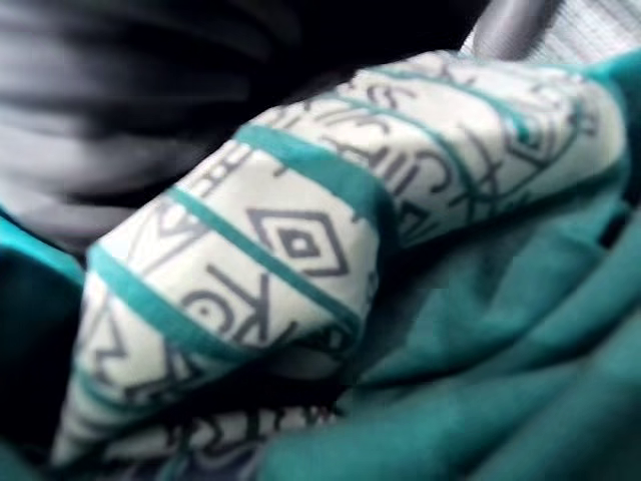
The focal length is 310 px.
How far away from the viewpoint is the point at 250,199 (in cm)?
7.0

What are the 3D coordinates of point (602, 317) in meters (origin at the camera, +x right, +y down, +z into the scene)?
(0.070, 0.014, 0.074)

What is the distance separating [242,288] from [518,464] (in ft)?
0.260

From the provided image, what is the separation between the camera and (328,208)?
68 mm

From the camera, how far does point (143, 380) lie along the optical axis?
0.234 feet

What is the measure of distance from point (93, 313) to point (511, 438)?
0.099 metres

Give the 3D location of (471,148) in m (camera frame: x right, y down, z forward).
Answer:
(0.037, -0.024, 0.071)

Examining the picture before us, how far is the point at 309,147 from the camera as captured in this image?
67 millimetres

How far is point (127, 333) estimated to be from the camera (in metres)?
0.071

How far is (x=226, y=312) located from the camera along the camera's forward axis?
0.272ft

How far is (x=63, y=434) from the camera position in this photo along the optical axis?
75 millimetres

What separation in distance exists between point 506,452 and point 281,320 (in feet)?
0.207

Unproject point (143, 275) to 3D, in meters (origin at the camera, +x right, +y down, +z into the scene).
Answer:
(-0.035, 0.004, 0.070)

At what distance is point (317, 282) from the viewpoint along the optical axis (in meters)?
0.074

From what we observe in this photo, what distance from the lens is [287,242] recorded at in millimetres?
74

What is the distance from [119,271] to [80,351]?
2.0cm
